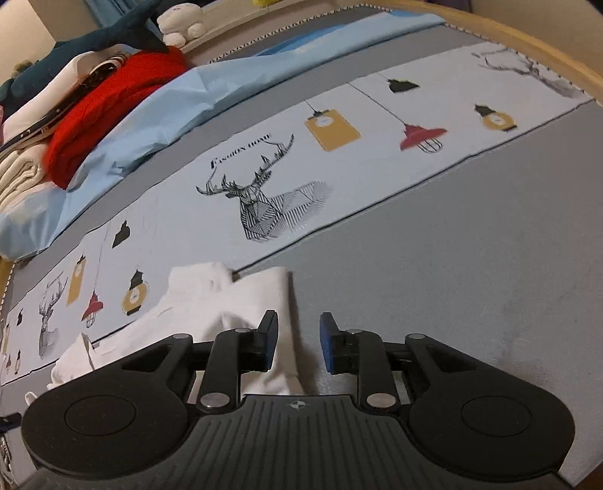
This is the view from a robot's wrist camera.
How much distance separates the camera from the point at (192, 293)? In centimetres, please. Answer: about 32 centimeters
How much depth separates the point at (103, 288) from the point at (184, 83)? In centimetres, please. Answer: about 15 centimeters
Are the camera and the point at (369, 65) separated by more than 80 centimeters? Answer: nope
How far back from the lens is the point at (499, 219)? In centimetres, please. Answer: about 24 centimeters
From where this photo was taken, how far away is the point at (392, 324)? In centimetres, please. Answer: about 23 centimeters
If I'm looking through this camera, how far away is the point at (518, 220)? In centimetres, please. Answer: about 23 centimeters
How far is it from the point at (518, 220) over to the point at (103, 288)? In centimetres, please. Answer: about 63 centimeters
